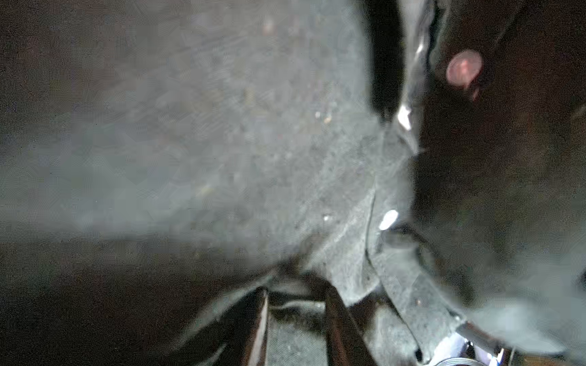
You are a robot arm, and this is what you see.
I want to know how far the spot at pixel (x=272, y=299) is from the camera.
94 millimeters
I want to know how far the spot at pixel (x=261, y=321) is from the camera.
79 millimeters
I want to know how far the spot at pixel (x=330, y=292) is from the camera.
90 millimeters
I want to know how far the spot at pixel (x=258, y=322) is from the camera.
77 millimeters
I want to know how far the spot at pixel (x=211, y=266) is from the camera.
78 millimeters
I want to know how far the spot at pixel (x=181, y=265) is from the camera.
72 millimeters
